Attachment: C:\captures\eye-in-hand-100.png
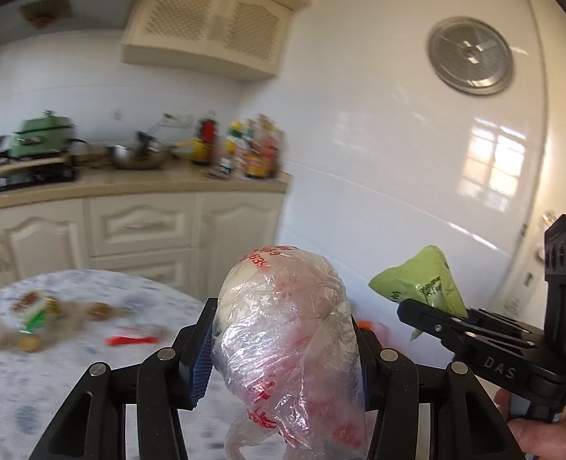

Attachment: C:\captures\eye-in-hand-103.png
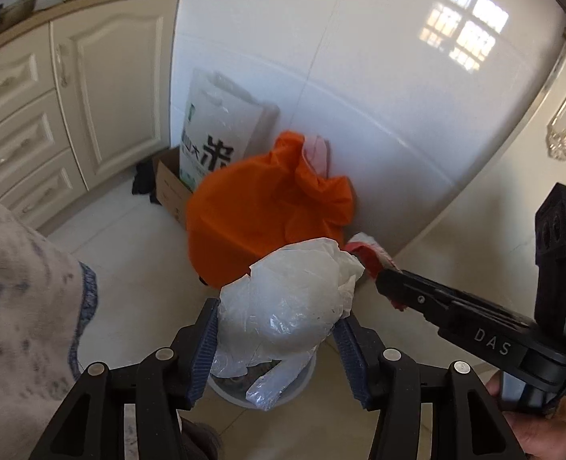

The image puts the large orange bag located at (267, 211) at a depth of 20.8 inches.
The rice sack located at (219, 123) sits 21.8 inches from the camera.
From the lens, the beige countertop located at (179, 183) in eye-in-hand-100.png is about 31.3 inches away.
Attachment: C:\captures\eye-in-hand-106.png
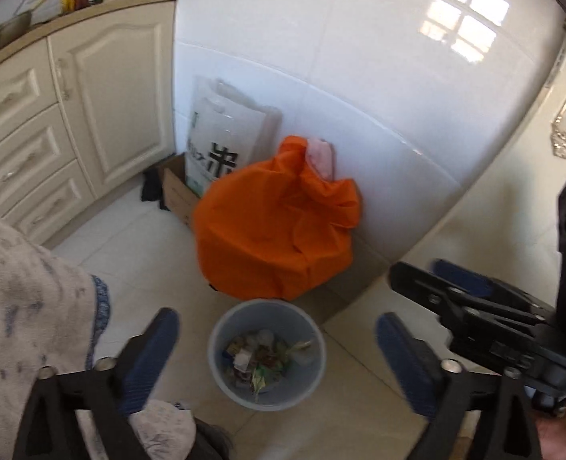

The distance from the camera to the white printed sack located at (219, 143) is 23.4 inches.
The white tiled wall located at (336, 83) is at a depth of 17.1 inches.
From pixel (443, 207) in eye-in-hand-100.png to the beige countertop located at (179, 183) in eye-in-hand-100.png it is 32.6 inches.
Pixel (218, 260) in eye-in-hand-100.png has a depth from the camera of 40.2 inches.
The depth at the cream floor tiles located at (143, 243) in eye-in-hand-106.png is 32.5 inches.
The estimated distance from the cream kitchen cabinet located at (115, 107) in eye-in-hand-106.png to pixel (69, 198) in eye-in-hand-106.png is 14.4 inches.
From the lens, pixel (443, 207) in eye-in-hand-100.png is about 23.9 inches away.
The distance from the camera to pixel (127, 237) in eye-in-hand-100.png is 29.2 inches.
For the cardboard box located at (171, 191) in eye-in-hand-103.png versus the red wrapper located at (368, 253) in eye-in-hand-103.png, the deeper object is the cardboard box.
